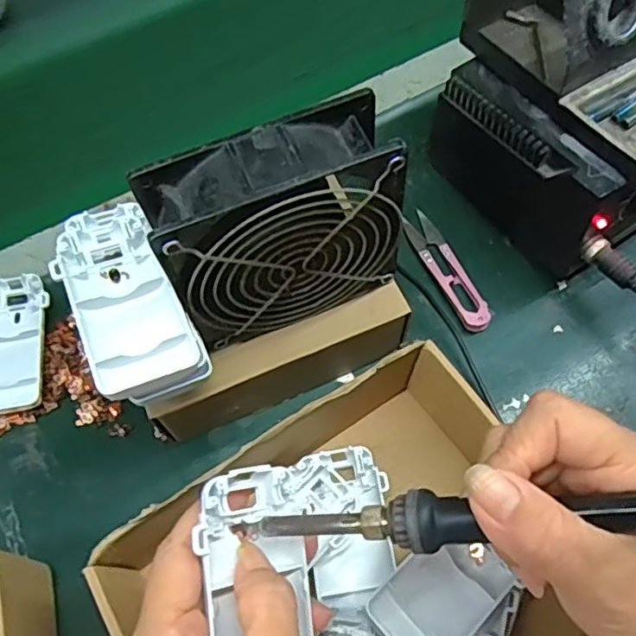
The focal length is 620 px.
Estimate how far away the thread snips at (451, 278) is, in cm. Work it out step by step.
Endpoints: (403, 217), (478, 332)
Real size ≈ 9.7 cm
Size in pixels = √((478 − 403)² + (332 − 217)²) = 137 px
Distance = focal length × real size ÷ size in pixels = 620 × 9.7 ÷ 137 = 43.9 cm
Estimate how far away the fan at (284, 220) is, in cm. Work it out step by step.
Endpoints: (149, 244), (407, 153)
Real size ≈ 14.1 cm
Size in pixels = √((407 − 149)² + (244 − 153)²) = 274 px
Distance = focal length × real size ÷ size in pixels = 620 × 14.1 ÷ 274 = 31.9 cm
